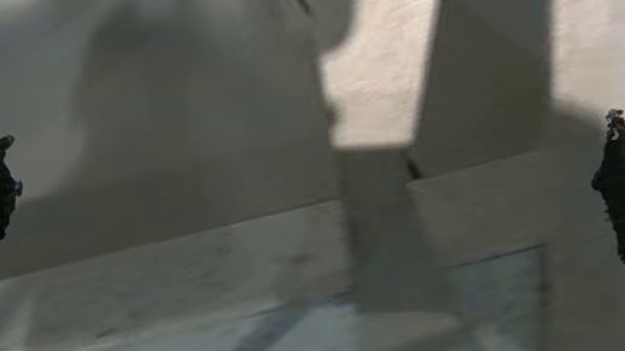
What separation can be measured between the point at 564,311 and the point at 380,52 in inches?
3.31

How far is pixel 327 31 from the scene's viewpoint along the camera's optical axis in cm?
15.1

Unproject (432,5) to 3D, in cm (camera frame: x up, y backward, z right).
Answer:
(3.2, -15.3, 2.2)

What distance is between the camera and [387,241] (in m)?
0.176

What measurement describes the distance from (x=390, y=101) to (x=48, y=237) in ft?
0.543

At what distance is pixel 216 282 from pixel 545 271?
78 millimetres

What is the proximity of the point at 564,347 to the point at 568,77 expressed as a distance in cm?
7.3

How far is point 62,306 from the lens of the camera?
0.627 ft

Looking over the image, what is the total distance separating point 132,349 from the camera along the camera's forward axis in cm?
18.1

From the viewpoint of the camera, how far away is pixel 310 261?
0.632ft

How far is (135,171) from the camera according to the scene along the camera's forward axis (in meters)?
0.315

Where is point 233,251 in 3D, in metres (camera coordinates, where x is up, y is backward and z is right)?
(-0.020, -0.203, -0.022)

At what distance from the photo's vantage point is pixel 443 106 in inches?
6.45

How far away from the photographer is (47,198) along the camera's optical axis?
0.305m

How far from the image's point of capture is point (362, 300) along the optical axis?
0.604 ft

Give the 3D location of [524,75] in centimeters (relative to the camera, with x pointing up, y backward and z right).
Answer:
(2.0, -16.4, 4.2)
